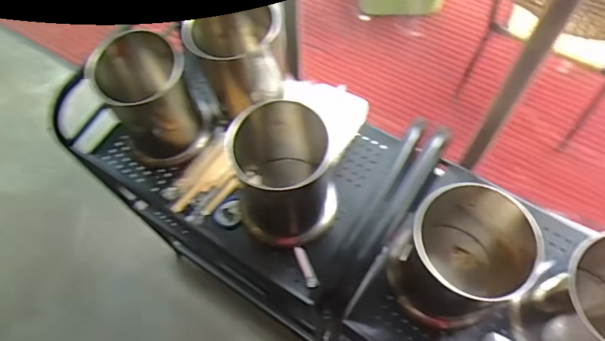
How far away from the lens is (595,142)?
1386 mm

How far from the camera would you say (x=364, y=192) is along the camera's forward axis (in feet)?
2.428

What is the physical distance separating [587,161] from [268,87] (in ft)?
3.603

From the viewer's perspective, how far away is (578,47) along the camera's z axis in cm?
118.4

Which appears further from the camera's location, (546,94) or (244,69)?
(546,94)

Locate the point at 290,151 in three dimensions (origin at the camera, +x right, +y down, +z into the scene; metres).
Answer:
(-0.017, -0.027, 0.667)

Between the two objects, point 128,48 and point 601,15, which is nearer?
point 128,48

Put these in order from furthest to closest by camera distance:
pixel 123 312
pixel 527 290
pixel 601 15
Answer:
pixel 123 312 → pixel 601 15 → pixel 527 290

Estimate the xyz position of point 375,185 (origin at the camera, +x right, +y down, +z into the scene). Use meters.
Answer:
(0.116, 0.024, 0.746)

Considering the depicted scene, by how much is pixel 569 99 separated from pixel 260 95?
1054 mm

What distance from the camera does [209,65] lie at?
697 millimetres

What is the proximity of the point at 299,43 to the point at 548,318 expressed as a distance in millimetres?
758

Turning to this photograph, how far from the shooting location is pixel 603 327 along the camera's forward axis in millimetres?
612

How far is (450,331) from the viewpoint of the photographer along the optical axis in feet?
2.088

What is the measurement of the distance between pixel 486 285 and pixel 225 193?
41.1cm

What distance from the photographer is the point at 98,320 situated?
3.623 ft

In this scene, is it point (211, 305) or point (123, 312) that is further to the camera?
point (211, 305)

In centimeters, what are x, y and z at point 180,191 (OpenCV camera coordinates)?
(-19.9, 3.4, 75.4)

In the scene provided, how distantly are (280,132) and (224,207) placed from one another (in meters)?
0.188

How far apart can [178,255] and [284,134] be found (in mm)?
800

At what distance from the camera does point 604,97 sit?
1.340 meters

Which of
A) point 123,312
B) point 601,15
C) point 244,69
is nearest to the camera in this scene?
point 244,69

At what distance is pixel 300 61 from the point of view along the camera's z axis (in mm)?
1110
